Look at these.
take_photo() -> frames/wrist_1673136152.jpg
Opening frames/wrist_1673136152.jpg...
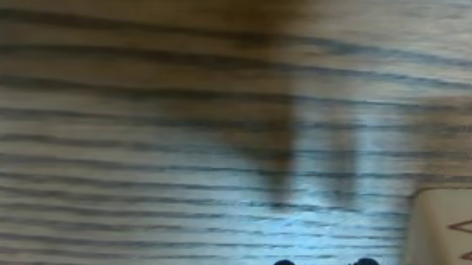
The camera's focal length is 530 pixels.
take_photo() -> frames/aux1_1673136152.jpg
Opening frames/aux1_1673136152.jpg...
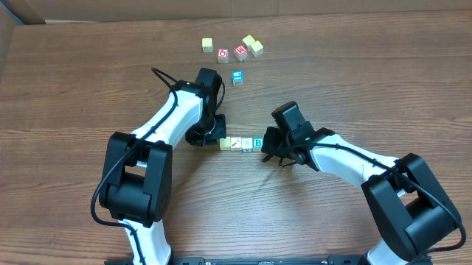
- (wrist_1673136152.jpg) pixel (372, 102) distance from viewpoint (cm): 9.2
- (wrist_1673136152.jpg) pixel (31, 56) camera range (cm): 9.3
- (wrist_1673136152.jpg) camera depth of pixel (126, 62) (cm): 9.2
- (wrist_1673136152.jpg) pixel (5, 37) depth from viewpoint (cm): 9.1
